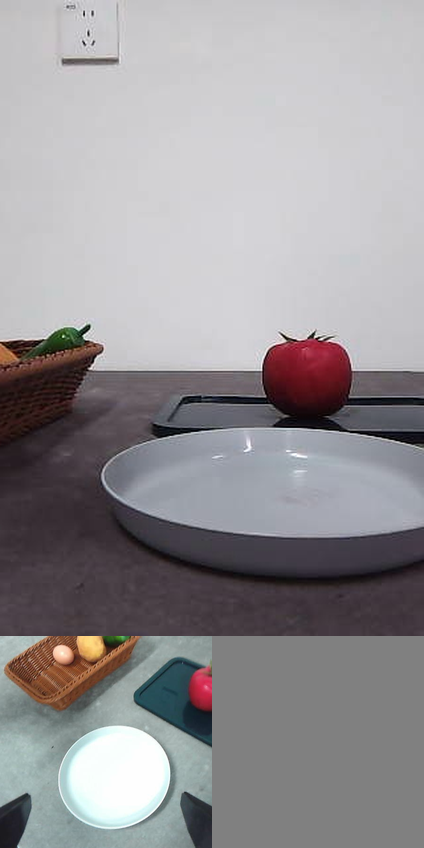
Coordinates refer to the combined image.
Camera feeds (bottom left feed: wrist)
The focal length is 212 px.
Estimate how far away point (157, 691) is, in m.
0.446
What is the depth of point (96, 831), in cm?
32.5
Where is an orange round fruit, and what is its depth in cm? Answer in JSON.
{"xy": [91, 646], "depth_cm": 46.0}
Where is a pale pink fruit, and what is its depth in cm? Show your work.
Position in the image: (63, 655)
Endpoints: (53, 654), (74, 654)
Size in the image = 74 - 53 = 21 px
Real size: about 5.2 cm
Depth = focal length * real size / size in the image = 212 * 5.2 / 21 = 52.5 cm
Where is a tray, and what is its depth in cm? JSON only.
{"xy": [172, 702], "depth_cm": 42.5}
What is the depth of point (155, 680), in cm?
46.3
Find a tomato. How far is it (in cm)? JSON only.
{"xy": [211, 688], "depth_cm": 35.0}
